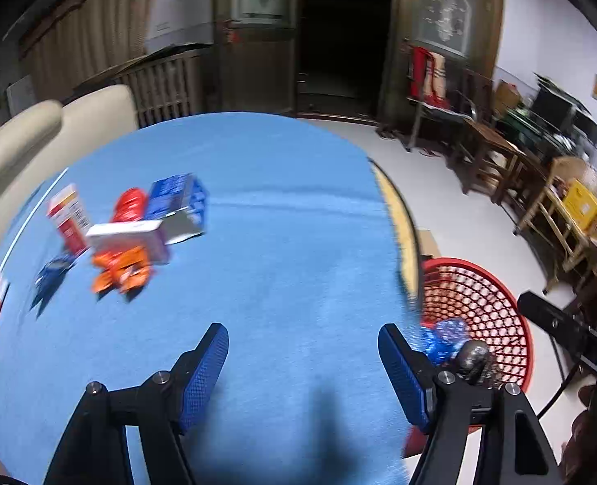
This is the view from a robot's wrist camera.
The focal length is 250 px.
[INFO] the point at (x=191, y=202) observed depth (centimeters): 24.8
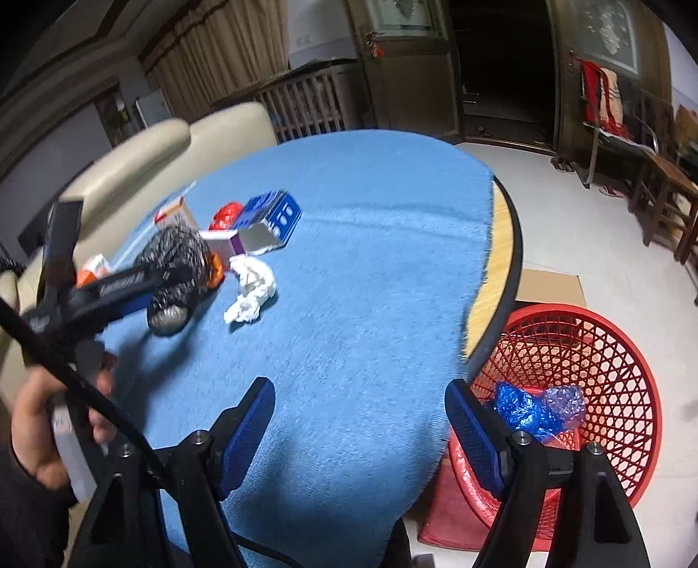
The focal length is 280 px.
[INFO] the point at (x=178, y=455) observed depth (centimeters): 6.0
